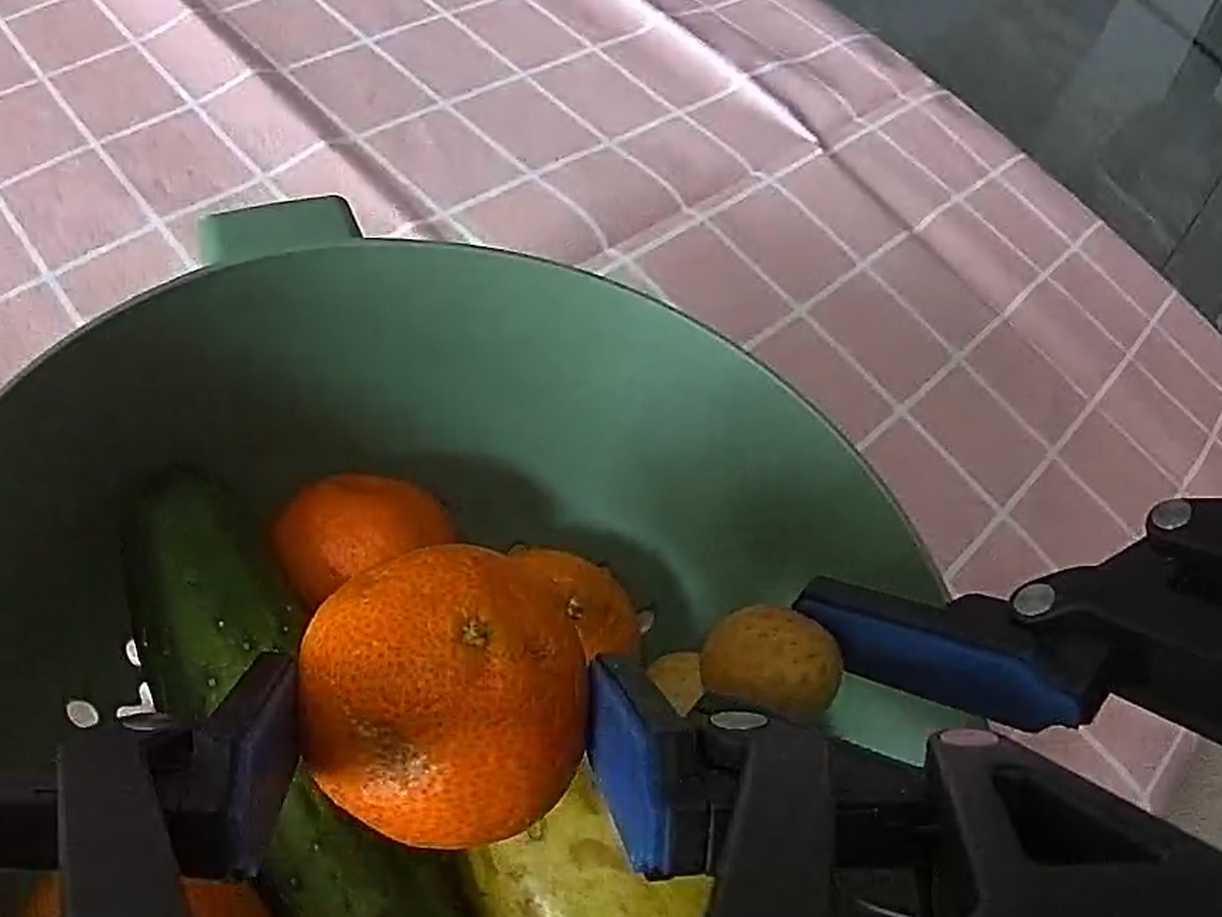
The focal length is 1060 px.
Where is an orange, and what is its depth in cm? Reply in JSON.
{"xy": [444, 705], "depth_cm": 13.4}
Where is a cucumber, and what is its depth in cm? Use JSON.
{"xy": [358, 903], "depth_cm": 17.1}
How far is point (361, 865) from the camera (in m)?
0.174
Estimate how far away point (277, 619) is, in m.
0.198
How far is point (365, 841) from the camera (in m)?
0.177
